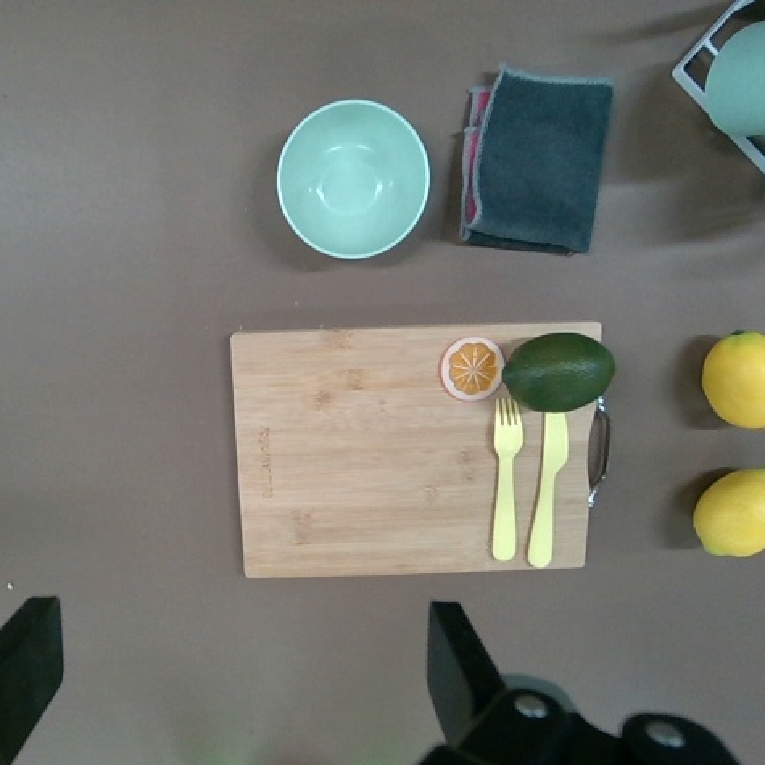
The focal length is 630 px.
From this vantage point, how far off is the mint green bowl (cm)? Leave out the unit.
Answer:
52.5
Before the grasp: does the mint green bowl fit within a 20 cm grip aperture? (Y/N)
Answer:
Y
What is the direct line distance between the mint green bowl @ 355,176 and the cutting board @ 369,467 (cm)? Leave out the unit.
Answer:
25.8
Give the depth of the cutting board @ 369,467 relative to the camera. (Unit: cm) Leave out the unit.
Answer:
57.6
